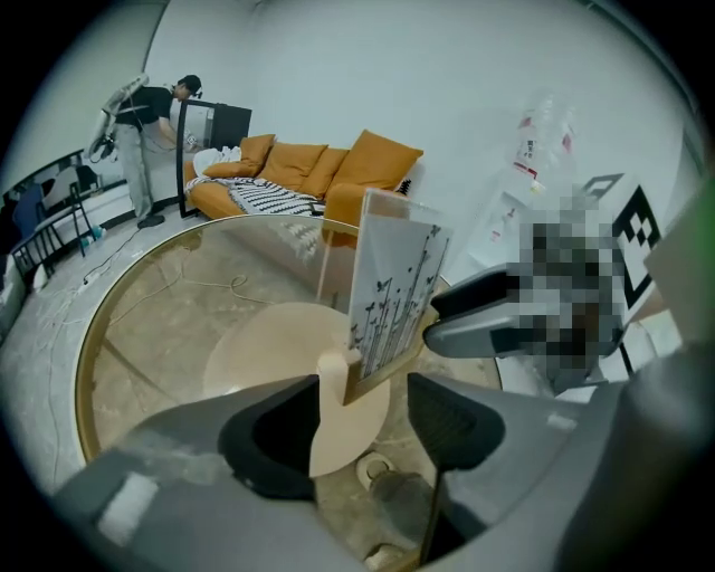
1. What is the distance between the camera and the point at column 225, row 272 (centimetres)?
About 31.3 cm from the camera.
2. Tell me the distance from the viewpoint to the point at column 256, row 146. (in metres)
Around 0.960 m.
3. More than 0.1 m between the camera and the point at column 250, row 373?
Yes
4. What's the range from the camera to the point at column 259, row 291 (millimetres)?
Depth: 410 mm.
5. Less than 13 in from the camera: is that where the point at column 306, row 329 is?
No
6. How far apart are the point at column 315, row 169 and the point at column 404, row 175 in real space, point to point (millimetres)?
Estimated: 493 mm.
